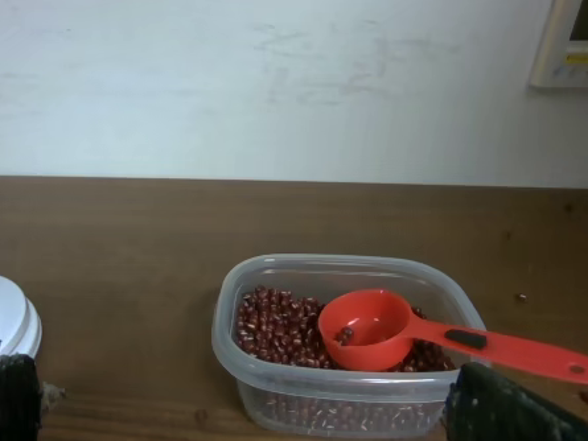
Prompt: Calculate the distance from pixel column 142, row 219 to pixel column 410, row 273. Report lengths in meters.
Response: 0.335 meters

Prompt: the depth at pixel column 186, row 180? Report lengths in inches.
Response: 24.4 inches

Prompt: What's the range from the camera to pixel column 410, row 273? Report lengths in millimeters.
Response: 315 millimeters

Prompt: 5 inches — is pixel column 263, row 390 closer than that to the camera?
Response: no

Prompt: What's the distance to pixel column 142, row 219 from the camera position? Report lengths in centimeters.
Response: 51.2 centimeters

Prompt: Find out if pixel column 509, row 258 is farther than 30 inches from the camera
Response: no

